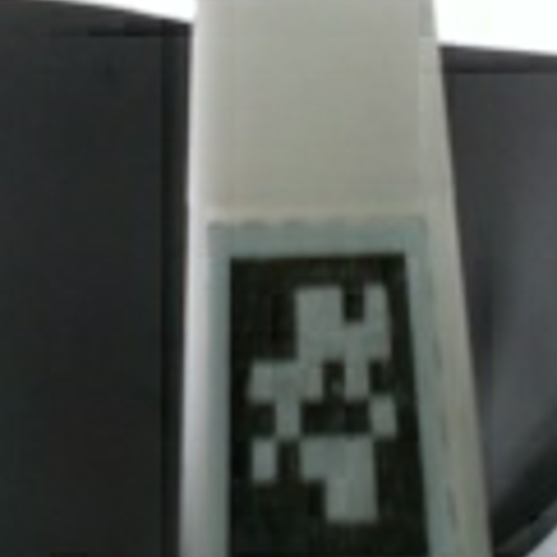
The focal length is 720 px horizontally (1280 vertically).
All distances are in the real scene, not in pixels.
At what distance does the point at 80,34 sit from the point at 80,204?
0.04 metres

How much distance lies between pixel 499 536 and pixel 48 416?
0.22m

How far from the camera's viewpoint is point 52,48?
0.21 meters

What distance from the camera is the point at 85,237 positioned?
0.812ft

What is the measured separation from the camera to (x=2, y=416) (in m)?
0.29

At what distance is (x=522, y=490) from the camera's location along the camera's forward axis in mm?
350

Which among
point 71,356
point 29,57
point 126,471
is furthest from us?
point 126,471

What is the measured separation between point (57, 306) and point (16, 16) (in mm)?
76

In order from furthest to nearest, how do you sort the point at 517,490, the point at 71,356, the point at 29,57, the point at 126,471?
1. the point at 517,490
2. the point at 126,471
3. the point at 71,356
4. the point at 29,57

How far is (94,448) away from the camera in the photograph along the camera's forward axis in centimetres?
30.7

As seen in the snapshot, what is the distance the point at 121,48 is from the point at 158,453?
128 millimetres

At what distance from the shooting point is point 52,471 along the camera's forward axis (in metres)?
0.31

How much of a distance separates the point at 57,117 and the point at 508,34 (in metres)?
0.13

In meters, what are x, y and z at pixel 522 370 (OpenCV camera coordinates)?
(0.102, 0.022, 0.304)

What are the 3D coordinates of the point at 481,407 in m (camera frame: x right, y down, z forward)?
(0.087, 0.031, 0.314)

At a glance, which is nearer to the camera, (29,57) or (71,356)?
(29,57)

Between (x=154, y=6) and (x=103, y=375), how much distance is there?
13.6 cm

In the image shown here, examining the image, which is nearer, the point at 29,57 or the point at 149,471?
the point at 29,57

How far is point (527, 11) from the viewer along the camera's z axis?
0.582 ft

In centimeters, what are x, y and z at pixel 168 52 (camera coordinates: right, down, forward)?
(-3.3, -3.7, 21.3)

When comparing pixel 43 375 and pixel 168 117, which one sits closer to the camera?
pixel 168 117

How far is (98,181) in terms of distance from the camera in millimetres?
236

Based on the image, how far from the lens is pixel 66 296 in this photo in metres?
0.26
